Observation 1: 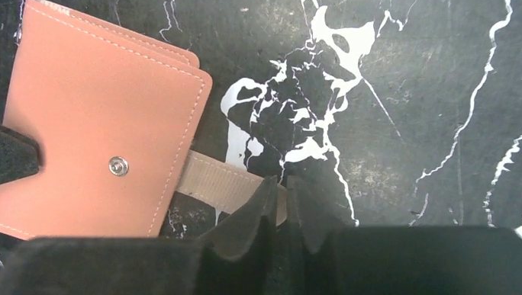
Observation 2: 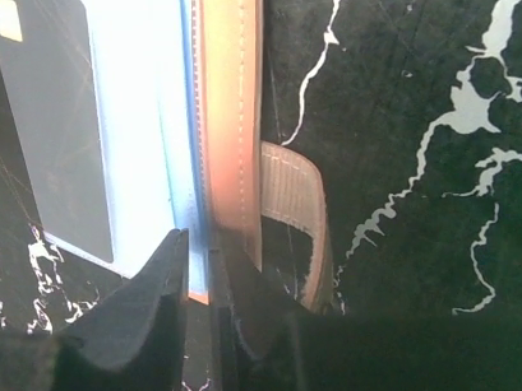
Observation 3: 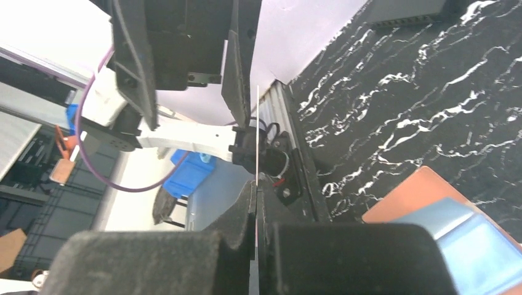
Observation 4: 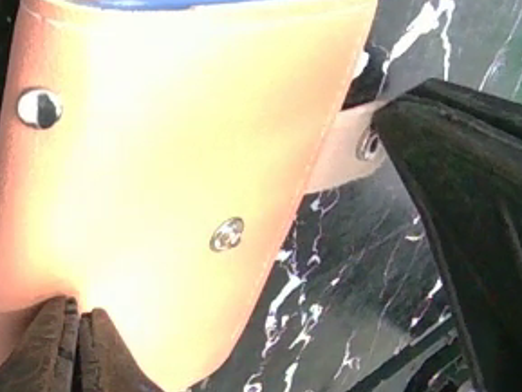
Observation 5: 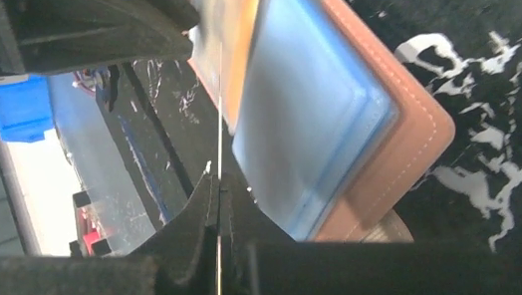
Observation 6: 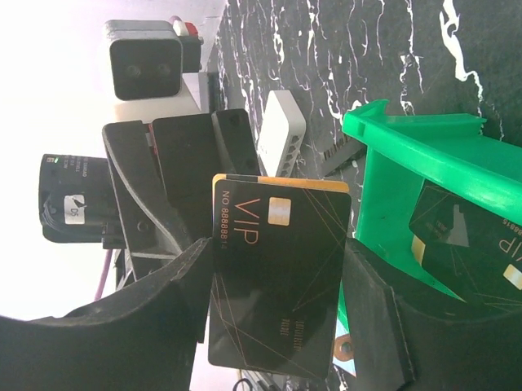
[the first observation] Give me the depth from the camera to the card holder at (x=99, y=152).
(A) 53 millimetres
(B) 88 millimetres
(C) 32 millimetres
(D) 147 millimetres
(D)
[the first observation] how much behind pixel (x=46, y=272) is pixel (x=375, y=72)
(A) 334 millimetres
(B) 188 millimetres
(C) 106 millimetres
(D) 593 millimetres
(C)
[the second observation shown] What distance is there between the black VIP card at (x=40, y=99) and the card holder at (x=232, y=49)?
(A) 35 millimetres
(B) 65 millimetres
(B)
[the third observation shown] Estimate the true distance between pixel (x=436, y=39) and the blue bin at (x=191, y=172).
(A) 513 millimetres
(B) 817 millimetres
(B)
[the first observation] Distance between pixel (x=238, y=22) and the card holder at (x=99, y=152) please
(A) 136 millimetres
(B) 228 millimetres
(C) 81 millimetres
(C)
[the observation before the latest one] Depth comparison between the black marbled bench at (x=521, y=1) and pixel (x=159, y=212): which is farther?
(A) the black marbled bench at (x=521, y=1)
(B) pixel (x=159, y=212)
(B)
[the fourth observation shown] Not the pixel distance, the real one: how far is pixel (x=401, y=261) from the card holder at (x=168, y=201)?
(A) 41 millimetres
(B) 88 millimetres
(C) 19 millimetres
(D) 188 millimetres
(D)
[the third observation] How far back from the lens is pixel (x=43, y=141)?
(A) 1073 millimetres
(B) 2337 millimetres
(B)
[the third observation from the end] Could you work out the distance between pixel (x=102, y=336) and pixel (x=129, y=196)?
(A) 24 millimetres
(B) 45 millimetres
(A)
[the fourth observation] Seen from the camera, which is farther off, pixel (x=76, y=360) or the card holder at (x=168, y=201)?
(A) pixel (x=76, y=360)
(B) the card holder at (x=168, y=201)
(B)
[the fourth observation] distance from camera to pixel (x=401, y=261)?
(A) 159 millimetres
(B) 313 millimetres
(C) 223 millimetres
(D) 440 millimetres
(B)
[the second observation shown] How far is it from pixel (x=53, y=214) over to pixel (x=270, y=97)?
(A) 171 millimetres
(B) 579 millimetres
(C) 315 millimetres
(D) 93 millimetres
(D)
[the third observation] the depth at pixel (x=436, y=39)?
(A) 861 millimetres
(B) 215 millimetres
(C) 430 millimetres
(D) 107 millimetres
(C)
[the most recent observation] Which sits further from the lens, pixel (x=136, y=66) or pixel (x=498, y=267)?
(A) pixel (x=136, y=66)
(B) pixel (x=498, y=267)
(A)
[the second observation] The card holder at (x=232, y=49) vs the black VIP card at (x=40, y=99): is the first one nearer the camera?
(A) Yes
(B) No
(A)
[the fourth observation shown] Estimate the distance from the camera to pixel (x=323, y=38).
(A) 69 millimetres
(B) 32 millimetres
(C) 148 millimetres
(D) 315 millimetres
(C)
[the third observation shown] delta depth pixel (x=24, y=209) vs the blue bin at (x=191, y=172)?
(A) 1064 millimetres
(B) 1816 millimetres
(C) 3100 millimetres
(A)
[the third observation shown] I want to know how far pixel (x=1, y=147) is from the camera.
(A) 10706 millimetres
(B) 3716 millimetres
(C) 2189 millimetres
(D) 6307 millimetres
(C)
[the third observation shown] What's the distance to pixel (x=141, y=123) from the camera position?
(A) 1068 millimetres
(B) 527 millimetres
(B)
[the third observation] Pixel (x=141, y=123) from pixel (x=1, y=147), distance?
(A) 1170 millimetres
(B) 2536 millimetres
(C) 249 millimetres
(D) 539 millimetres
(B)
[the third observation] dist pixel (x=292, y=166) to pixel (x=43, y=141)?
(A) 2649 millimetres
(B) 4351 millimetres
(A)
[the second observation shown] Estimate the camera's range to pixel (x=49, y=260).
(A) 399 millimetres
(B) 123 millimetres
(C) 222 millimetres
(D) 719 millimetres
(C)
